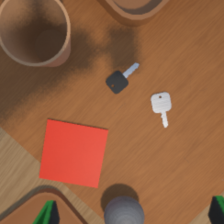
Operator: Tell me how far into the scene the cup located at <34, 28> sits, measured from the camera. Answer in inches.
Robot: 13.8
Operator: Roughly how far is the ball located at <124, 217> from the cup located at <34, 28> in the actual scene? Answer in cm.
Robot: 27.6
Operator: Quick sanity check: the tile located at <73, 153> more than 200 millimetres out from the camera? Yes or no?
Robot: Yes
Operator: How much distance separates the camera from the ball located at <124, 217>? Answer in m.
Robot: 0.339
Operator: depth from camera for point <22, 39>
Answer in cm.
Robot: 32.9
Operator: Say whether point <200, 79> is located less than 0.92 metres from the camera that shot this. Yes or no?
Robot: Yes
